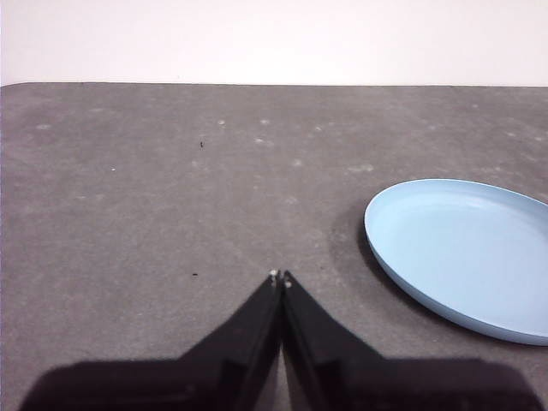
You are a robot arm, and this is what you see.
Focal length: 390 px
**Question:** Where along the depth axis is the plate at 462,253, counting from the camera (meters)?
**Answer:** About 0.333 meters.

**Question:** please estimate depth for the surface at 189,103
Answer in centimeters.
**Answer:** Roughly 64.0 centimeters from the viewpoint.

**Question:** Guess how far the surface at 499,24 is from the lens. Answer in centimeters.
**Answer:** Around 74.8 centimeters.

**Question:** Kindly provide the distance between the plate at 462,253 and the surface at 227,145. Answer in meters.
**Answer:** roughly 0.307 meters

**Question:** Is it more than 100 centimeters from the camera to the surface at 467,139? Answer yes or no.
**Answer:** No.

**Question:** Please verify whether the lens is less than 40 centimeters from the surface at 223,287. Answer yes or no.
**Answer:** Yes.

